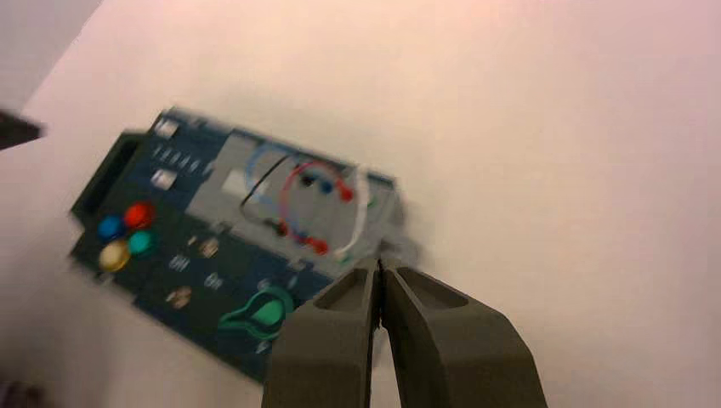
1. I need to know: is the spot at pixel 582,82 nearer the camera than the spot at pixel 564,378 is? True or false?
False
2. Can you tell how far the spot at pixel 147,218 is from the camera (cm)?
39.1
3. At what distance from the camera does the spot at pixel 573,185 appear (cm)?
38.8
